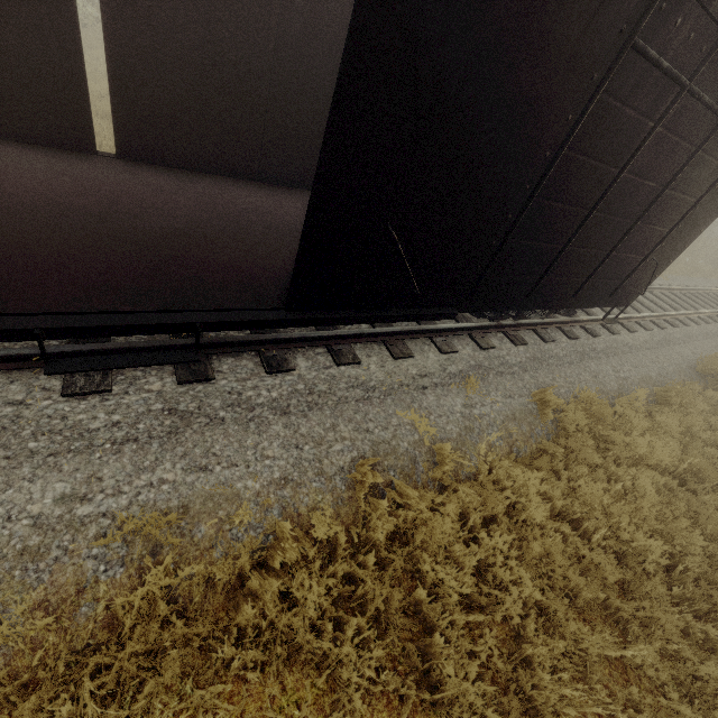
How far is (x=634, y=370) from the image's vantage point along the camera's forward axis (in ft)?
28.6

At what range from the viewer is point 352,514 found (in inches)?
164

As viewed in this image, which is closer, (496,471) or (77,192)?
(77,192)

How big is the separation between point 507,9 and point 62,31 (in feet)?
15.3

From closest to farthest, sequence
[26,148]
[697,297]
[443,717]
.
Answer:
1. [443,717]
2. [26,148]
3. [697,297]

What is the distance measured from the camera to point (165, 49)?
14.3 ft

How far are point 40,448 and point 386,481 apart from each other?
11.6ft

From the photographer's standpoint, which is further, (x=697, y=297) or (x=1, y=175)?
(x=697, y=297)

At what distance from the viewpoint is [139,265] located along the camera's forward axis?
11.3ft

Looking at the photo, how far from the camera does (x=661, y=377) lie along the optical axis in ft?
29.8

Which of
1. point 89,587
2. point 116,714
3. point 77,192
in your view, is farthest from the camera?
point 77,192

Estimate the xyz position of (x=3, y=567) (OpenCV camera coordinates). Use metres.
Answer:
(-2.70, 1.58, 2.73)

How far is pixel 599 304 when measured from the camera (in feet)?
23.3

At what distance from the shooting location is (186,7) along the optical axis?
4195 mm

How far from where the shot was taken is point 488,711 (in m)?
3.02

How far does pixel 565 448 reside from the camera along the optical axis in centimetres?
623

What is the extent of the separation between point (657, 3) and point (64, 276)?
5532 millimetres

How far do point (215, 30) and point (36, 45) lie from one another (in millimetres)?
1935

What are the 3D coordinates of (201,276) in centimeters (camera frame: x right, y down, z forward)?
(-159, -83, 363)

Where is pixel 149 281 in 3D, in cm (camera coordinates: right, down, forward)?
(-194, -72, 333)

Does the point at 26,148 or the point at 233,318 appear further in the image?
the point at 26,148

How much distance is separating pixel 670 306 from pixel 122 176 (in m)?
17.0

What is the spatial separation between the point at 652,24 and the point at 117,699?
6835mm
